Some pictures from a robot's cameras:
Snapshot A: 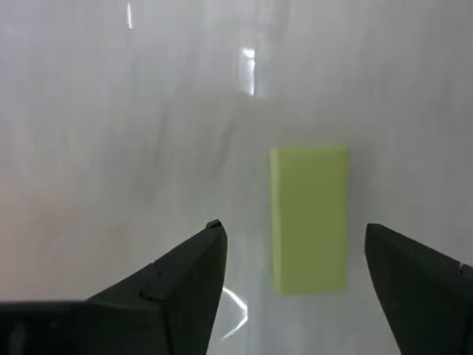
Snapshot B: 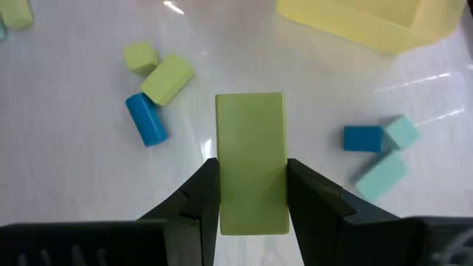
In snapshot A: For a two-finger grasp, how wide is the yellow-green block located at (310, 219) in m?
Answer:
0.032 m.
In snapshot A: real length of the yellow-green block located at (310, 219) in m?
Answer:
0.063 m.
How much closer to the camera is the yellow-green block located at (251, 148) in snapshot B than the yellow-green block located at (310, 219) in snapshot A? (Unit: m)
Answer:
0.027 m.
